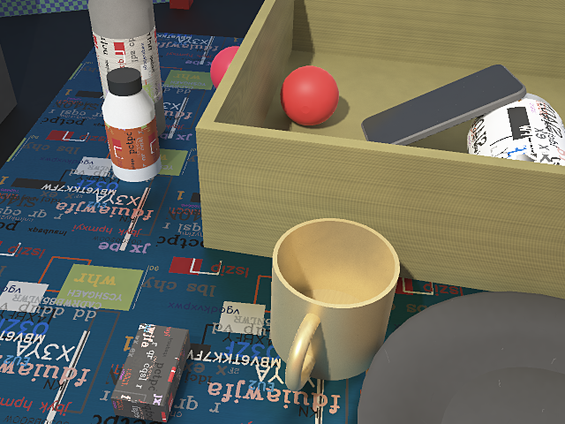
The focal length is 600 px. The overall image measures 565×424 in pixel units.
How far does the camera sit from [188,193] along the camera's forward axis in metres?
0.57

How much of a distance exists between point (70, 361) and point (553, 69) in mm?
659

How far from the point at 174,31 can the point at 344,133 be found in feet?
7.65

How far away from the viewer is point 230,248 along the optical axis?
513mm

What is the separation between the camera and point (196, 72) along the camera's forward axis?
75.8cm

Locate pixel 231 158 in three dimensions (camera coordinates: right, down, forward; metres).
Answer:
(-0.038, -0.040, 0.452)

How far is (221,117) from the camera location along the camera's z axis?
46.8 cm

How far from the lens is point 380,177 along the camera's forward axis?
43.8cm

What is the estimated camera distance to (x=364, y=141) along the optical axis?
43.3 centimetres

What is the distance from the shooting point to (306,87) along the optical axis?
621 mm

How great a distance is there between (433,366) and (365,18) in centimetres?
49.1

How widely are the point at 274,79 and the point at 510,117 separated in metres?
0.28

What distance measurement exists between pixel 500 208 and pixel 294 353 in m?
0.19

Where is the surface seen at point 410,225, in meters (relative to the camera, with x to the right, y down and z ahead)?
(0.098, 0.010, 0.462)

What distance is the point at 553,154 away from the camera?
1.592 feet

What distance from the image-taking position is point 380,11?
754mm

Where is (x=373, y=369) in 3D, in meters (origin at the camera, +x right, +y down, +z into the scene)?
(0.060, 0.104, 0.400)
